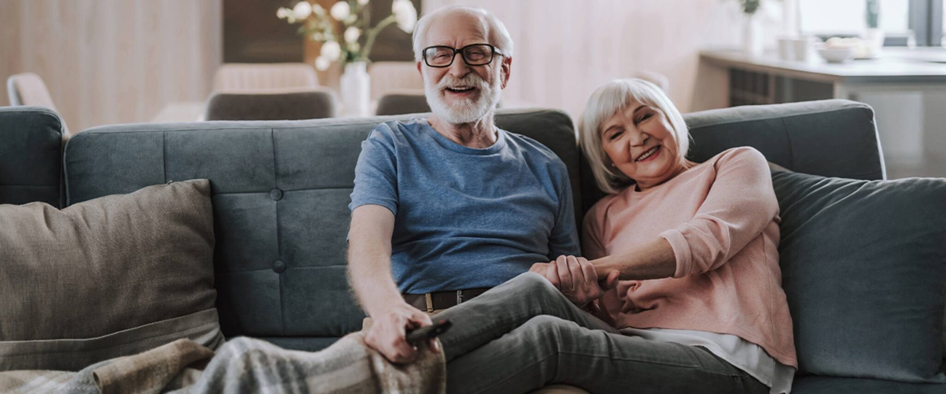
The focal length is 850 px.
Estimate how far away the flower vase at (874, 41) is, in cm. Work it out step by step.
Edges: (873, 28), (873, 58)
Physical size ≈ 14.8 cm
Size in the image = 58 - 28 = 30 px
Distance from the camera = focal length × physical size / size in the image = 850 × 14.8 / 30 = 419.3 cm
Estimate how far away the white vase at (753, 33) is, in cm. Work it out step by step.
Edges: (753, 14), (753, 57)
Physical size ≈ 23.5 cm
Size in the image = 57 - 14 = 43 px
Distance from the camera = focal length × physical size / size in the image = 850 × 23.5 / 43 = 464.5 cm
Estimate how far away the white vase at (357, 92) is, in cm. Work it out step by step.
Edges: (353, 61), (356, 116)
Physical size ≈ 22.5 cm
Size in the image = √((356 - 353)² + (116 - 61)²) = 55 px
Distance from the camera = focal length × physical size / size in the image = 850 × 22.5 / 55 = 347.7 cm
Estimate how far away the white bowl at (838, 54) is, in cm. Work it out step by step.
Edges: (817, 51), (854, 51)
Physical size ≈ 15.9 cm
Size in the image = 854 - 817 = 37 px
Distance from the camera = focal length × physical size / size in the image = 850 × 15.9 / 37 = 365.3 cm
